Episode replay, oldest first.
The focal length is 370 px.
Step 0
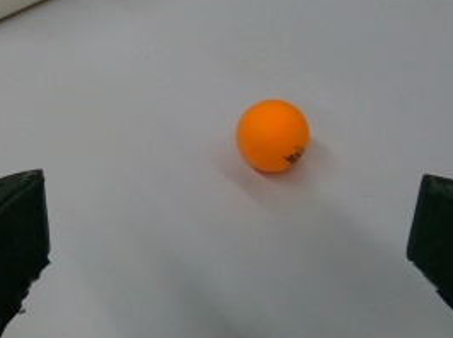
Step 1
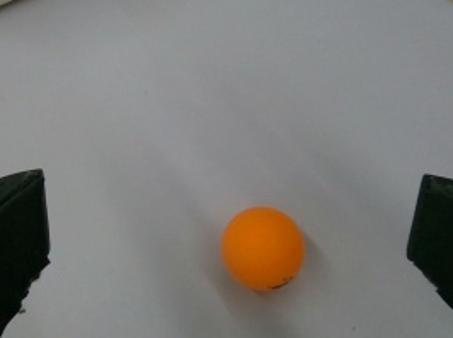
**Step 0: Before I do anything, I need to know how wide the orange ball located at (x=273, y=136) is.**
39 mm.

